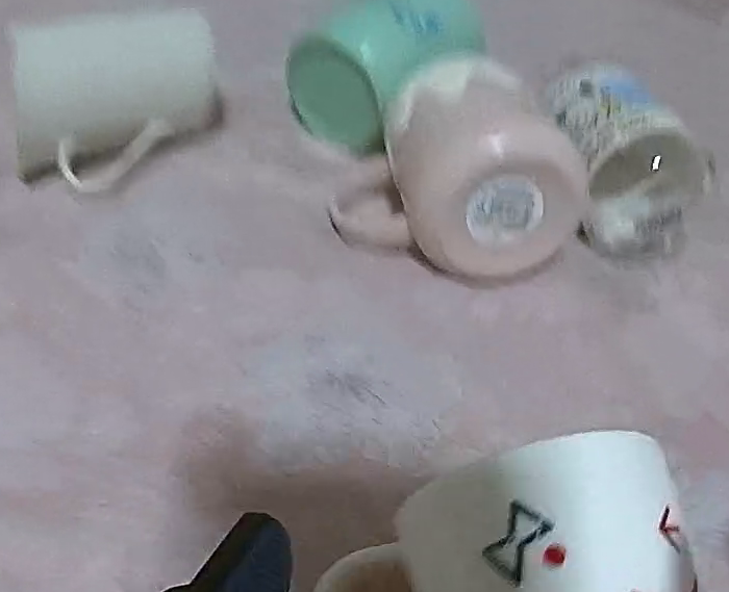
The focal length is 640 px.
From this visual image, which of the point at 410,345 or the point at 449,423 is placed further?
the point at 410,345

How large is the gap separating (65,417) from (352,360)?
0.375ft

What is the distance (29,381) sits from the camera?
22.3 centimetres

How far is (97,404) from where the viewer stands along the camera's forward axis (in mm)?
222

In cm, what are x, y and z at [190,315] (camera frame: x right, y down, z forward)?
(-7.3, 0.7, 25.8)

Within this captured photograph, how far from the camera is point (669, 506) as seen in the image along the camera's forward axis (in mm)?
139

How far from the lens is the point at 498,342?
264 millimetres

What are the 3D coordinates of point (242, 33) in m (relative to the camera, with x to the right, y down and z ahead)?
(-0.101, -0.196, 0.453)

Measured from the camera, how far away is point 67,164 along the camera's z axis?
0.290 meters

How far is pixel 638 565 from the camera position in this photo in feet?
0.406

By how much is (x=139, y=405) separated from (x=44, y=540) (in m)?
0.063

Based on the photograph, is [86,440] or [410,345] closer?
[86,440]

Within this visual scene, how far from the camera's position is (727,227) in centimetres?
35.8

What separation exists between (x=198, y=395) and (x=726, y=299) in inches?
10.60

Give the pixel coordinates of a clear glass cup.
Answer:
(632, 147)

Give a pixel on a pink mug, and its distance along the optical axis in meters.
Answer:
(479,178), 0.255 meters

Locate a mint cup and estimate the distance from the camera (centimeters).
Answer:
(376, 63), 31.5 centimeters

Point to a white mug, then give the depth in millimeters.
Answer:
[110,85], 290 millimeters

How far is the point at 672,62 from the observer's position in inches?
21.71

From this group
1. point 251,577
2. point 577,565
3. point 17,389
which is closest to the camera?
point 251,577

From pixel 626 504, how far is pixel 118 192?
0.902ft
